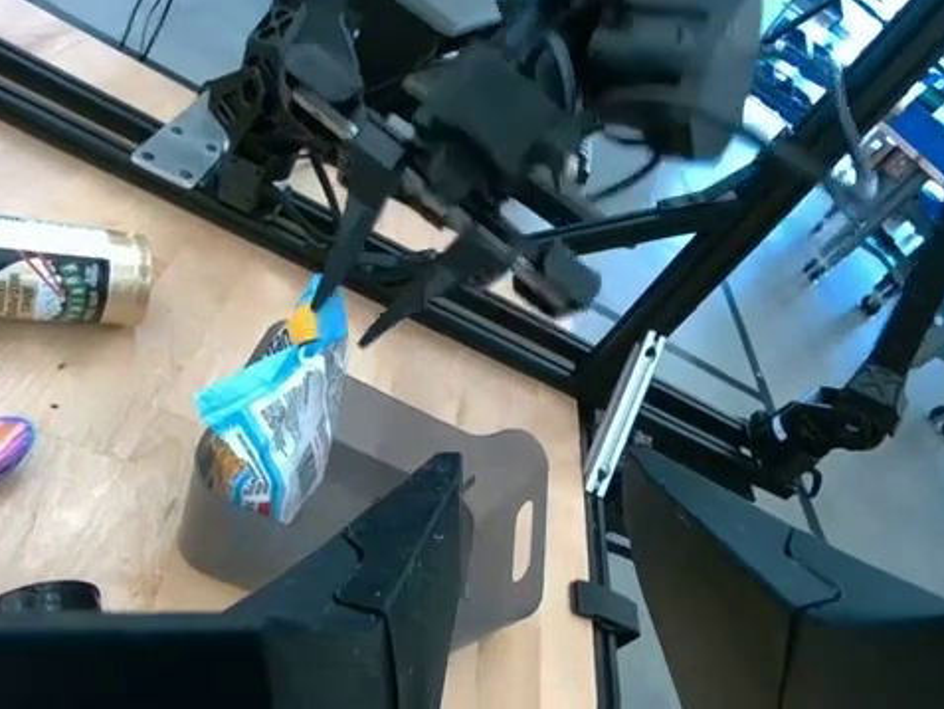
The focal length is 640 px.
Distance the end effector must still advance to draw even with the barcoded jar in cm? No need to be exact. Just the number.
25
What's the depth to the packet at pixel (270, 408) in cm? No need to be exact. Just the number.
28
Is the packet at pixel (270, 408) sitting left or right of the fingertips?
left
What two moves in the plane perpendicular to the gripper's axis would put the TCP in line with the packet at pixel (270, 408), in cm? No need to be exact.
left by 10 and down by 6
